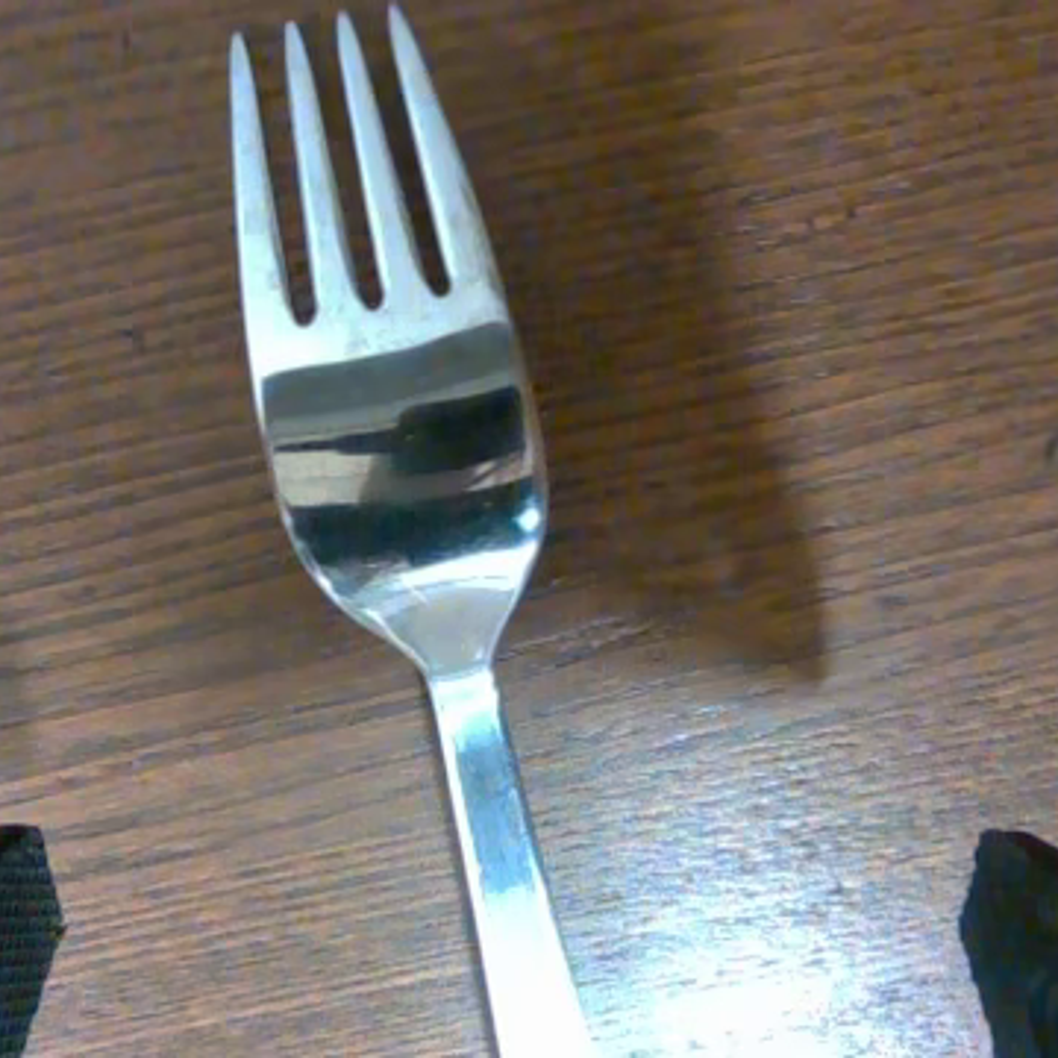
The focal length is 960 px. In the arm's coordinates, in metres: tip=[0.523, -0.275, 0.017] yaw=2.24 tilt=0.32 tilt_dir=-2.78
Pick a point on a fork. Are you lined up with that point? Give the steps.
Fork: pixel (395, 398)
Spot straight below the gripper: (486, 815)
Error right in the picture ~ -0.010 m
Error up in the picture ~ 0.047 m
Picture right, in the arm's axes = (cos(yaw), sin(yaw)) = (cos(2.24), sin(2.24)) = (-0.620, 0.784)
Picture up, in the arm's axes = (-sin(yaw), cos(yaw)) = (-0.784, -0.620)
Move = error right * picture right + error up * picture up = -0.010 * (-0.620, 0.784) + 0.047 * (-0.784, -0.620) = (-0.031, -0.037) m
Target = tip + move = (0.523, -0.275) + (-0.031, -0.037) = (0.492, -0.312) m
Length of the move = sqrt((-0.031)**2 + (-0.037)**2) = 0.048 m
Lined up (within 0.02 m)? 0.048 >= 0.02, so no
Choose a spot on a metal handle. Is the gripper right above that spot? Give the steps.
Metal handle: pixel (518, 965)
Spot straight below the gripper: (486, 815)
Error right in the picture ~ 0.004 m
Error up in the picture ~ -0.020 m
Picture right, in the arm's axes = (cos(yaw), sin(yaw)) = (cos(2.24), sin(2.24)) = (-0.620, 0.784)
Picture up, in the arm's axes = (-sin(yaw), cos(yaw)) = (-0.784, -0.620)
Move = error right * picture right + error up * picture up = 0.004 * (-0.620, 0.784) + (-0.020) * (-0.784, -0.620) = (0.013, 0.016) m
Target = tip + move = (0.523, -0.275) + (0.013, 0.016) = (0.536, -0.259) m
Length of the move = sqrt(0.013**2 + 0.016**2) = 0.021 m
Lined up (within 0.02 m)? 0.021 >= 0.02, so no
